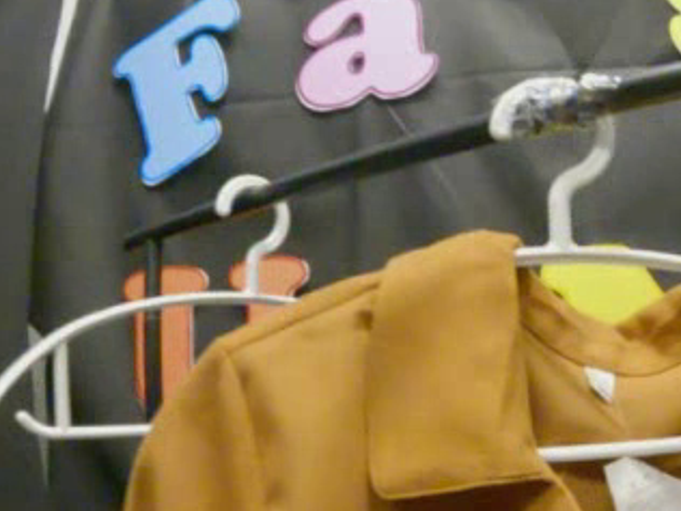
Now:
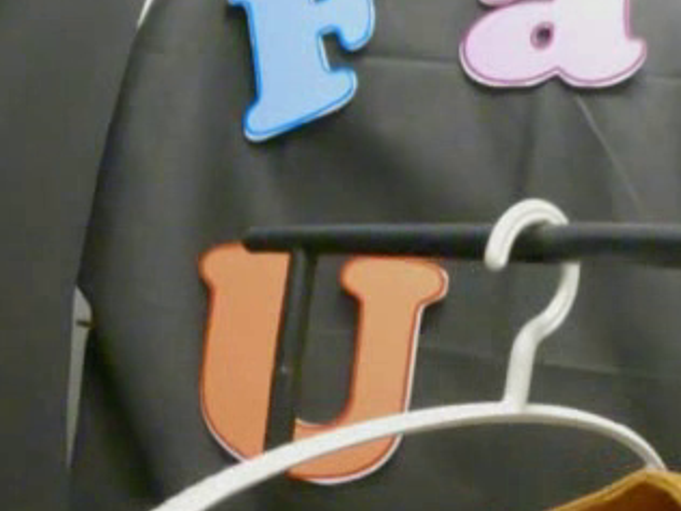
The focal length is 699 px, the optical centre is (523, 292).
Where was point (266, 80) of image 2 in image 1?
[152, 137]
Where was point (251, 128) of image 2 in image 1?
[146, 176]
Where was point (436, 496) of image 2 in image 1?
hidden
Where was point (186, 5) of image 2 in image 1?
[82, 84]
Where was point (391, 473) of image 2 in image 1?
hidden
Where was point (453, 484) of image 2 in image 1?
hidden
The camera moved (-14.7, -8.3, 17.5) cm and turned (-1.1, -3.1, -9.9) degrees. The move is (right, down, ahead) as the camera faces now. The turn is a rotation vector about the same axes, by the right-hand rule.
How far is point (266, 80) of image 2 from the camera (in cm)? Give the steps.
Same point in image 1: (152, 137)
Lens distortion: too large to triangulate
Estimated depth ≈ 79.0 cm
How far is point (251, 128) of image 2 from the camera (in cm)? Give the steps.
Same point in image 1: (146, 176)
Lens distortion: too large to triangulate
Estimated depth ≈ 78.7 cm
